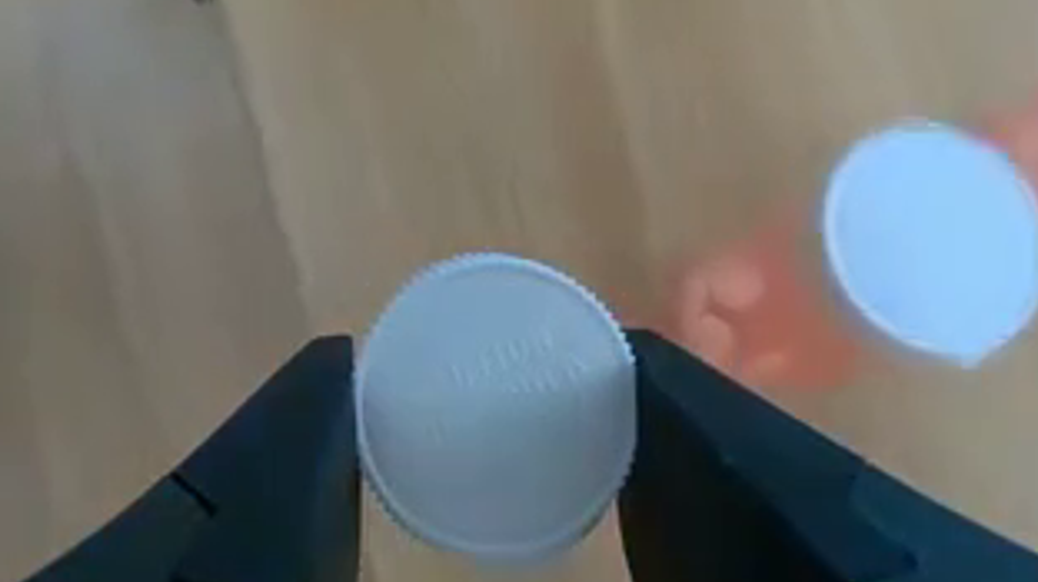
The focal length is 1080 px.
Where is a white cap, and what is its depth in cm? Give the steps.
Location: (497, 360)
Edge pixels: (495, 257), (495, 560)
Apparent size = 560 − 257 = 303 px
True size ≈ 2.6 cm
Depth = focal length × true size ÷ apparent size = 1080 × 2.6 ÷ 303 = 9.3 cm
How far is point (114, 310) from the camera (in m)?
0.312
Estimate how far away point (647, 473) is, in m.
0.088
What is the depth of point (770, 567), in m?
0.068
